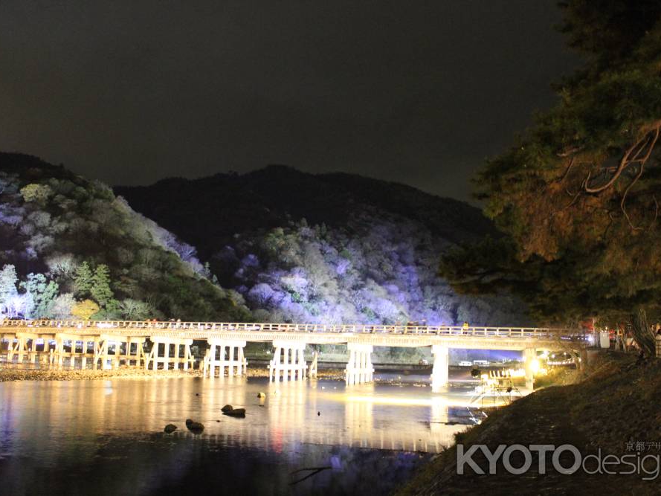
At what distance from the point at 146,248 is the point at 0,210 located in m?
17.7

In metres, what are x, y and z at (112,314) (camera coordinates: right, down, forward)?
(-20.57, 6.25, 56.14)

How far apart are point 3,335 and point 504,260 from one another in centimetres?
5090

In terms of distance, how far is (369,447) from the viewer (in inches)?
697

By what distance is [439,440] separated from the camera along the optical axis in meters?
18.5

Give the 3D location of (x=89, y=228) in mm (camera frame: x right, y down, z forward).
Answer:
(-26899, -2157, 66379)

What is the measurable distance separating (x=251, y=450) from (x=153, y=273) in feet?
160

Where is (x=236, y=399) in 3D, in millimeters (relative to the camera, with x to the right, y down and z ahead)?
(-4730, 7658, 30062)

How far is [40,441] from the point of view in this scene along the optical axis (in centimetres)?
1733

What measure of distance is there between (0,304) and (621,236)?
197ft

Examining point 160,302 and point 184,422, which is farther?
point 160,302

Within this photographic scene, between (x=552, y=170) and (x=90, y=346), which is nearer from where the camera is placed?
(x=552, y=170)

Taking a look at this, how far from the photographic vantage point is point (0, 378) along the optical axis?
36.1 metres

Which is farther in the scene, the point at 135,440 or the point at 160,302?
the point at 160,302

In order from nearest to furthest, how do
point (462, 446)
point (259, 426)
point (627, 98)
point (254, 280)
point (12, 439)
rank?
point (627, 98), point (462, 446), point (12, 439), point (259, 426), point (254, 280)

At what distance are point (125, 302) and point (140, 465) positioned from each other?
44529 mm

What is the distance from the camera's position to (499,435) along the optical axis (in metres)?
11.2

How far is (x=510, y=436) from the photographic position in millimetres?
10929

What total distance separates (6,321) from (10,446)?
35069 mm

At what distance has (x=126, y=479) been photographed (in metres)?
13.5

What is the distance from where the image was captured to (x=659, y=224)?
7.55m

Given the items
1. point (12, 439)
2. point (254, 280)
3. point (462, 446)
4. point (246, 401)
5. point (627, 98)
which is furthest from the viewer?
point (254, 280)

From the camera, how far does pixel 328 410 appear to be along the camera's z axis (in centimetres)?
2637
